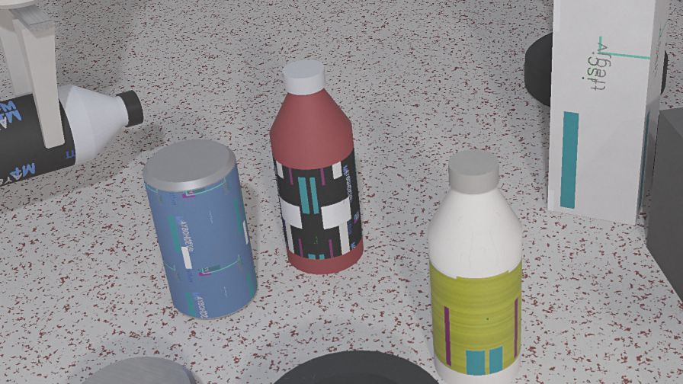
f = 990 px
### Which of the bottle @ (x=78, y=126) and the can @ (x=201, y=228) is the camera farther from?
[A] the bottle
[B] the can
A

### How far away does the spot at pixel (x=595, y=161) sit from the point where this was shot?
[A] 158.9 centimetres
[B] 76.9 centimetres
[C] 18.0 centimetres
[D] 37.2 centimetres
B

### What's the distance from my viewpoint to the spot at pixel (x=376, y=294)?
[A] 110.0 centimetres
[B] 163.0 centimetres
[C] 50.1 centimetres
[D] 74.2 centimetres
D

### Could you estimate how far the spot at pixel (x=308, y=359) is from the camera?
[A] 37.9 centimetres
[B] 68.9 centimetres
B

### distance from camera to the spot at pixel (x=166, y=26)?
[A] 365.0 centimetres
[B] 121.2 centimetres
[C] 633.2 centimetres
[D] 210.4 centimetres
B

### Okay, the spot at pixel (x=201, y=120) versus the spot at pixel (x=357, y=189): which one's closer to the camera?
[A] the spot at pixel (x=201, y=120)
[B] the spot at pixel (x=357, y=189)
B

